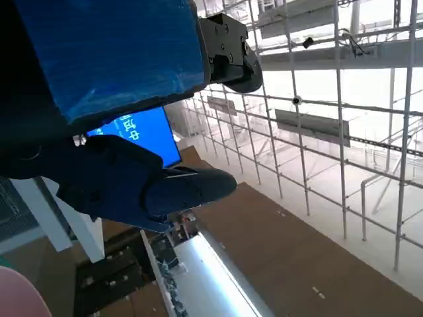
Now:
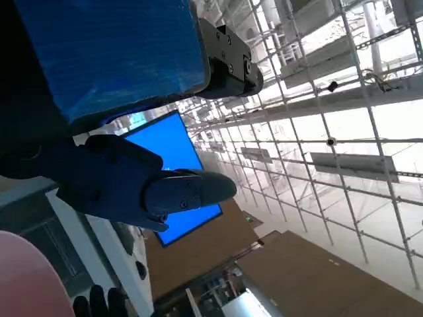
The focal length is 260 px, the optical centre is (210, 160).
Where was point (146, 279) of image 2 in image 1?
[97, 221]
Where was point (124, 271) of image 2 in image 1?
[73, 214]
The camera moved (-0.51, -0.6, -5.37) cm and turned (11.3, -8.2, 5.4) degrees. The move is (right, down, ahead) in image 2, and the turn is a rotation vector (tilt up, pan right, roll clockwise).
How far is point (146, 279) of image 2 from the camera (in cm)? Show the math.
In image 1: (97, 221)
Lens distortion: small
Without the rotation = (97, 221) rotated by (-11.3, 8.2, -5.4) degrees = (141, 283)
Parallax in x = 141 - 146 = -5 px, too small to triangulate
Estimated depth ≈ 122.1 cm
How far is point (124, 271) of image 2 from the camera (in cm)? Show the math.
In image 1: (73, 214)
Lens distortion: small
Without the rotation = (73, 214) rotated by (-11.3, 8.2, -5.4) degrees = (118, 277)
Parallax in x = 118 - 124 = -6 px, too small to triangulate
Estimated depth ≈ 98.9 cm
